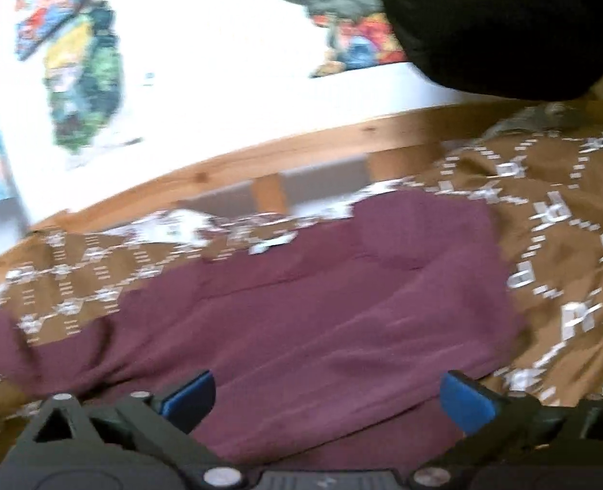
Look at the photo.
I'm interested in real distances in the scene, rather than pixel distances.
- Distance of the point at (242, 112) relative to the point at (66, 137)?
- around 45.8 centimetres
- Camera-to-point at (392, 238) range?
- around 35.1 centimetres
- The point at (122, 354): less than 80 centimetres from camera?
- yes
- Please compare the point at (570, 365) and the point at (333, 16) and say which is nearer to the camera.
- the point at (570, 365)
- Estimate depth: the point at (66, 137).
- around 68.7 centimetres
- Which is at less depth: the point at (143, 369) or the point at (242, 112)?
- the point at (143, 369)
- Quick check: how far is the point at (392, 238) from the point at (143, 369)?
- around 29.6 centimetres
